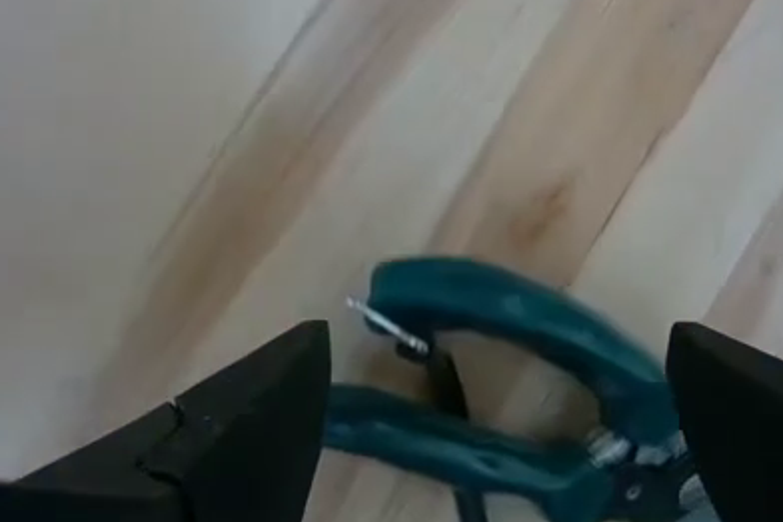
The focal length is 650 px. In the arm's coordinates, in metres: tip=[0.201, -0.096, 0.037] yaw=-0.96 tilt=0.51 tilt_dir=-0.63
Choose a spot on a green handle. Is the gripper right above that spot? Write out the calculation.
Green handle: at (380, 427)
Where the gripper would land: (428, 304)
Error right in the picture ≈ -0.011 m
Error up in the picture ≈ -0.025 m
Picture right, in the arm's axes = (cos(yaw), sin(yaw)) = (cos(-0.96), sin(-0.96)) = (0.574, -0.819)
Picture up, in the arm's axes = (-sin(yaw), cos(yaw)) = (0.819, 0.574)
Move = error right × picture right + error up × picture up = -0.011 × (0.574, -0.819) + (-0.025) × (0.819, 0.574) = (-0.027, -0.005) m
New position = tip + move = (0.201, -0.096) + (-0.027, -0.005) = (0.174, -0.101) m
Distance to move = √((-0.027)² + (-0.005)²) = 0.027 m
Lined up (within 0.02 m)? 0.027 ≥ 0.02, so no
